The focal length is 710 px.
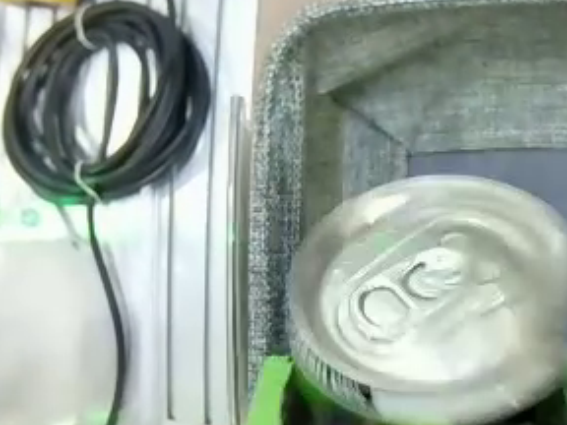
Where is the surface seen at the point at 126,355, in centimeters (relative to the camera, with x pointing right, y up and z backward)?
(-11.5, -10.2, -50.5)

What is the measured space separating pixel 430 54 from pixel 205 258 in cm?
27.5

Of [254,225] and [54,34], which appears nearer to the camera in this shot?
[254,225]

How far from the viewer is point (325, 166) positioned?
0.280 metres

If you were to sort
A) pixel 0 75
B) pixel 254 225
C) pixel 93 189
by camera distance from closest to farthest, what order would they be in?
pixel 254 225 < pixel 93 189 < pixel 0 75

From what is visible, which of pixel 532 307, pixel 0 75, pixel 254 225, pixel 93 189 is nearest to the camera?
pixel 532 307

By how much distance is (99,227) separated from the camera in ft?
1.683

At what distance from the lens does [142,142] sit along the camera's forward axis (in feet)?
1.577

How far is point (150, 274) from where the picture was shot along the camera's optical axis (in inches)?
19.95

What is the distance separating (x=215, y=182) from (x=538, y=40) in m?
0.288

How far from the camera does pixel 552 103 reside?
0.261m

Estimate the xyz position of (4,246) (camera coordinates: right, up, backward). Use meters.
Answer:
(-0.185, -0.023, -0.450)

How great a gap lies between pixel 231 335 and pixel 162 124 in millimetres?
151

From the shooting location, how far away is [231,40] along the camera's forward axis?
19.25 inches

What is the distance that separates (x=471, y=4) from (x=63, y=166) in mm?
372

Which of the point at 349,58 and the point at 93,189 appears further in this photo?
the point at 93,189

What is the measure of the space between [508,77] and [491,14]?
5.3cm

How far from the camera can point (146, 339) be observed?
508 millimetres

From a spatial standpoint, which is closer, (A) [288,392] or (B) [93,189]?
(A) [288,392]

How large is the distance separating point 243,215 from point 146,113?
0.317 feet

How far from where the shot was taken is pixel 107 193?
0.494 meters

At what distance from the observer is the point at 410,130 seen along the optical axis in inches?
11.11

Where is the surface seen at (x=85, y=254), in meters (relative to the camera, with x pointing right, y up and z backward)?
(-0.142, -0.030, -0.499)
